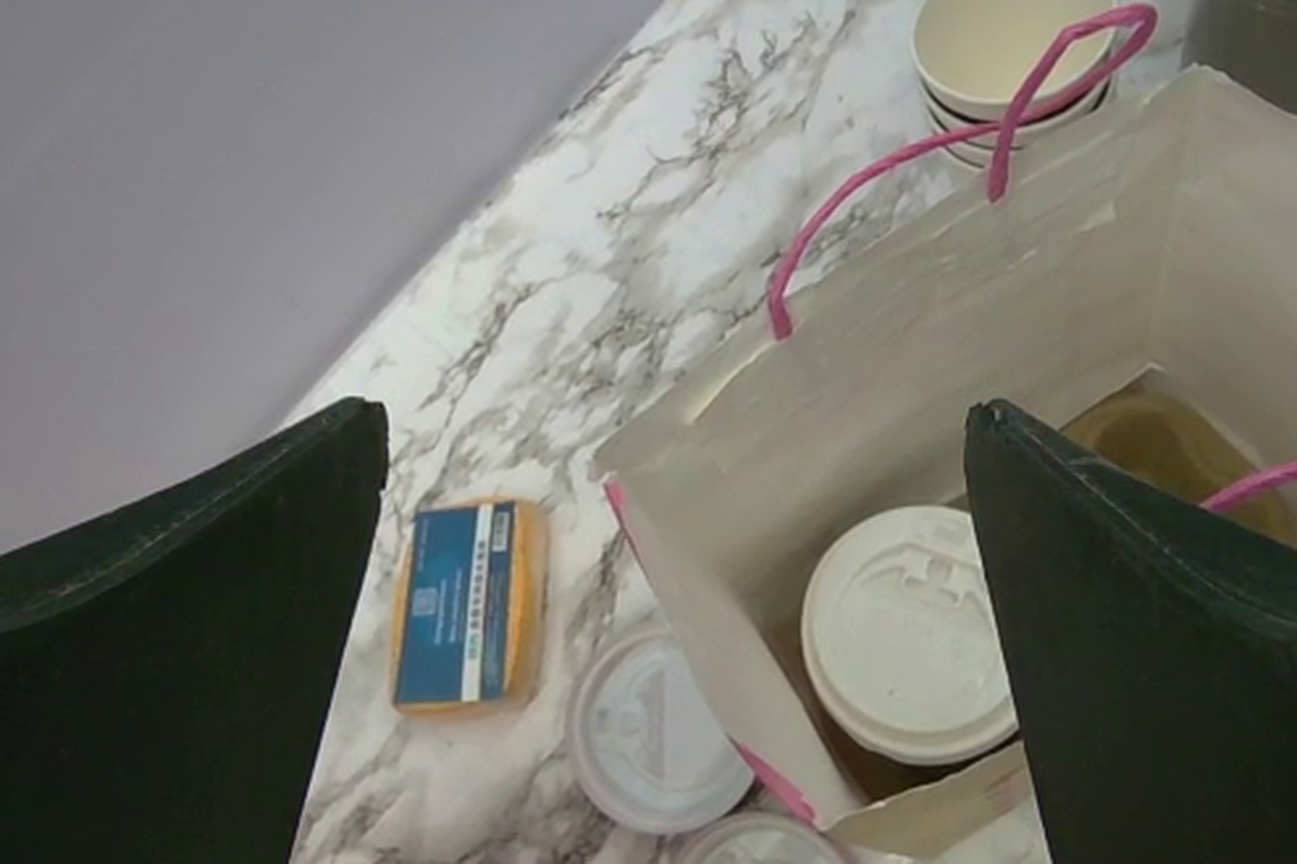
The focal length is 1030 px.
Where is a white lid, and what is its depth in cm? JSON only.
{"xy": [652, 760], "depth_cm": 48.0}
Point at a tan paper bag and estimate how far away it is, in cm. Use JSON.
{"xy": [1201, 240], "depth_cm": 35.1}
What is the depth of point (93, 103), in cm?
48.3
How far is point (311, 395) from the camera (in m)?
0.665
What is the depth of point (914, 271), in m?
0.311
